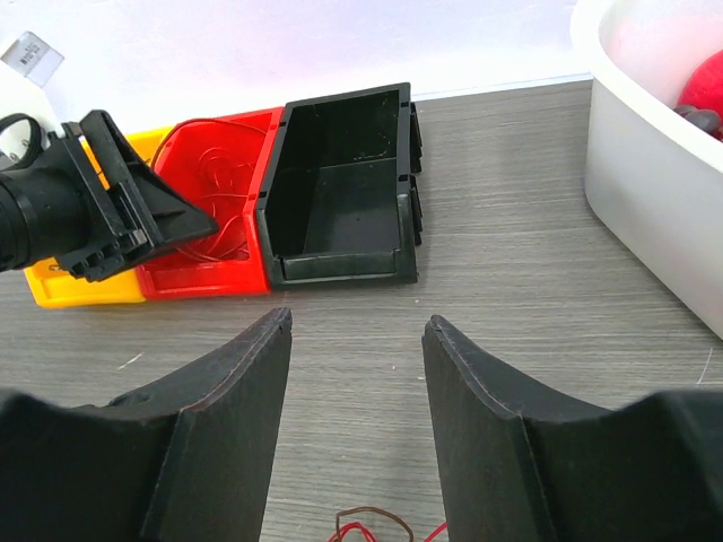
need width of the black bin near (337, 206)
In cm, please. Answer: Roughly 12.2 centimeters.
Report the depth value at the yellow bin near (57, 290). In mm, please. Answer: Roughly 404 millimeters.
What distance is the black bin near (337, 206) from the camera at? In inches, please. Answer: Roughly 16.9 inches.
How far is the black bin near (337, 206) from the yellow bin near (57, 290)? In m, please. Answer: Roughly 0.271 meters.
